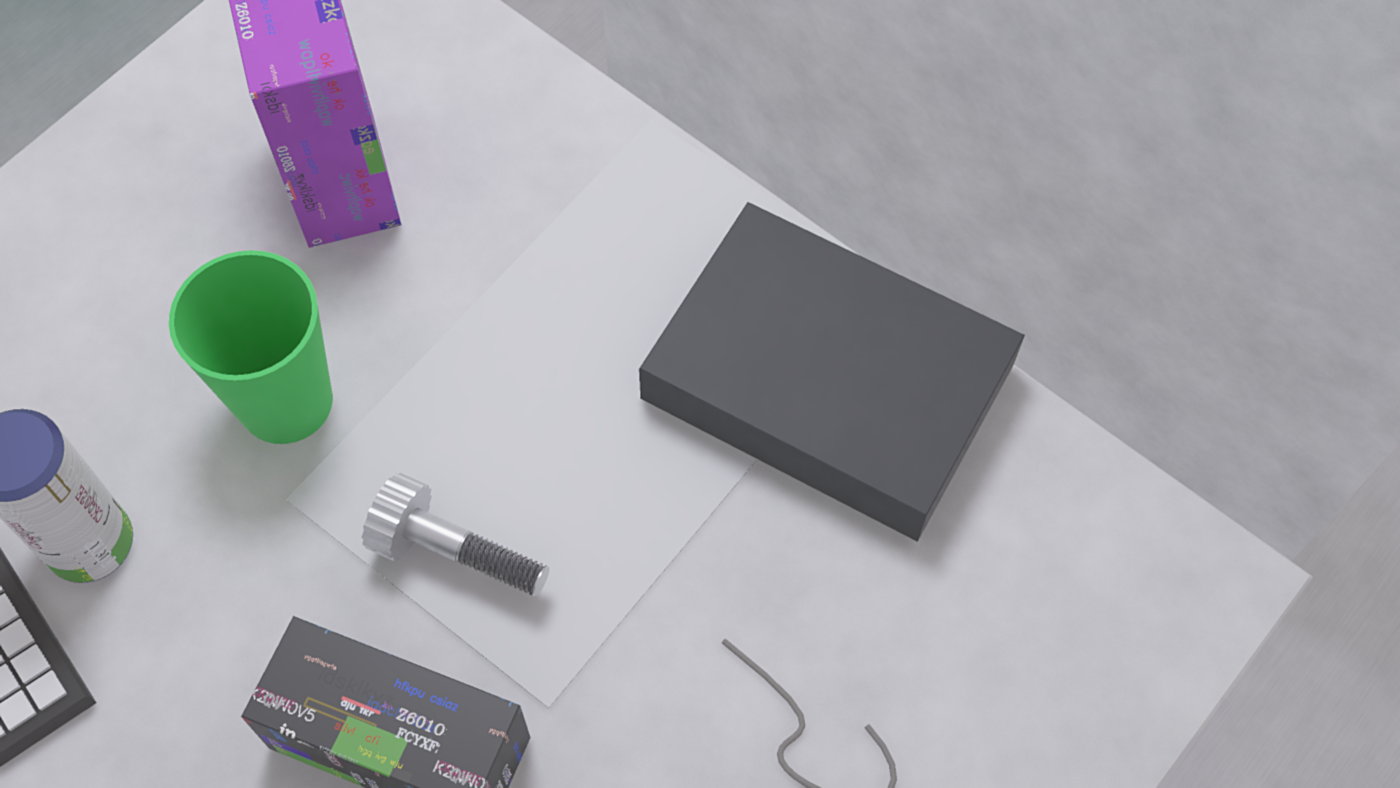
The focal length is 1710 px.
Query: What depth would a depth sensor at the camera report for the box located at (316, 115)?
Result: 98.6 centimetres.
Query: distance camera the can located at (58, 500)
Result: 90.9 centimetres.
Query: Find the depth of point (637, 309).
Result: 108.4 centimetres.
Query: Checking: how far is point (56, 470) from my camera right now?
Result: 89.4 centimetres.
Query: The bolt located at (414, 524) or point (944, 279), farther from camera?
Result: Point (944, 279).
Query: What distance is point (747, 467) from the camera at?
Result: 103.7 centimetres.
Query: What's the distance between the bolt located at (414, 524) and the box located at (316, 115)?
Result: 24.2 centimetres.
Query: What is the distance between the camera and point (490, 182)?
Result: 112.6 centimetres.
